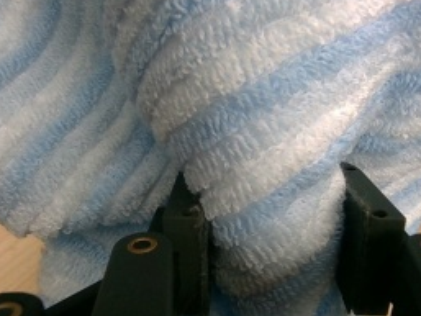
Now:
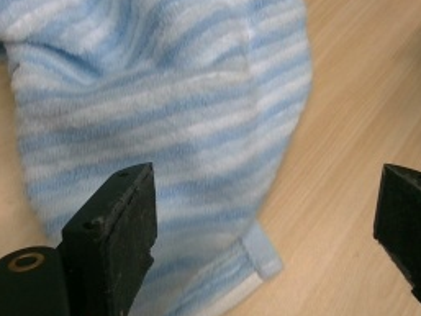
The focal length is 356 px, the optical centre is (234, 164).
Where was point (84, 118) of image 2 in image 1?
hidden
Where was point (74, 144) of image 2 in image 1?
hidden
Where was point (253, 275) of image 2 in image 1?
out of view
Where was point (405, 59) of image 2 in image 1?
out of view
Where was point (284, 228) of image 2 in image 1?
hidden
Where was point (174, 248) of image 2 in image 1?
out of view
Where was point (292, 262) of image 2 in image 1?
out of view
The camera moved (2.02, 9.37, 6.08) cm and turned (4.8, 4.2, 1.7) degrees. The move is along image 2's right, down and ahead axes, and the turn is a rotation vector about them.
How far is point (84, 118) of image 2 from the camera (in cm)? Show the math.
Match in image 1: hidden, so can't triangulate
Depth by eye ≈ 14.2 cm
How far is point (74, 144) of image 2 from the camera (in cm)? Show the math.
Match in image 1: hidden, so can't triangulate
Depth by eye ≈ 14.5 cm
